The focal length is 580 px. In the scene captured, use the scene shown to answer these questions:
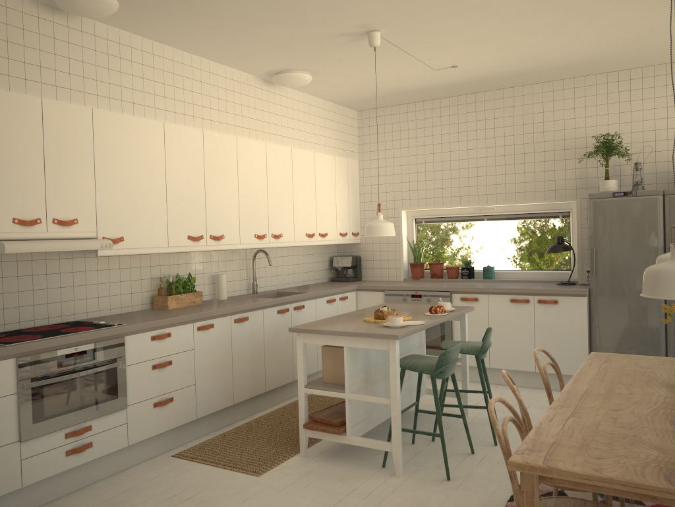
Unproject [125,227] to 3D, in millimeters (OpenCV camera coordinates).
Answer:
(-1440, -148, 3971)

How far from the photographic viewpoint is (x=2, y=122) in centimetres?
327

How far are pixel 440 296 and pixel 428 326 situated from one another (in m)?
1.95

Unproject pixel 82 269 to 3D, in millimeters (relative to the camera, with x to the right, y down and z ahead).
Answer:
(-1773, 142, 4057)

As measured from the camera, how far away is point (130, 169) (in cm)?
401

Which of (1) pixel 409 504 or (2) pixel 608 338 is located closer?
(1) pixel 409 504

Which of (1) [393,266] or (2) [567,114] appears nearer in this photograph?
(2) [567,114]

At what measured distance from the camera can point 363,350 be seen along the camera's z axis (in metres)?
3.88

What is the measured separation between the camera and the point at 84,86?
12.2 feet

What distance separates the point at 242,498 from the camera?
3.29 metres

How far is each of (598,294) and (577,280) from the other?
1.88ft

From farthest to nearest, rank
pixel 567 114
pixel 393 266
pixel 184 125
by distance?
1. pixel 393 266
2. pixel 567 114
3. pixel 184 125

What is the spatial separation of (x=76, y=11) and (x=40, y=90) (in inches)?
20.0

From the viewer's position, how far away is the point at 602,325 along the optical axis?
505 centimetres

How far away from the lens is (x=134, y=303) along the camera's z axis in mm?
4433

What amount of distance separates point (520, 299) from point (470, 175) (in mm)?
1480

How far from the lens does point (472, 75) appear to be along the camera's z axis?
17.7 ft

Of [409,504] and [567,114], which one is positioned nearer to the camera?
[409,504]

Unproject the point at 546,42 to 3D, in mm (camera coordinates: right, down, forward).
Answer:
(1617, -1594, 4516)

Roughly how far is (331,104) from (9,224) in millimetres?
3779

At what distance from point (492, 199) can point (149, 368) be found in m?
3.80

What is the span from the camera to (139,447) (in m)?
3.84

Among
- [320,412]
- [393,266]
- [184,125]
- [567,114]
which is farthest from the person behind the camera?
[393,266]
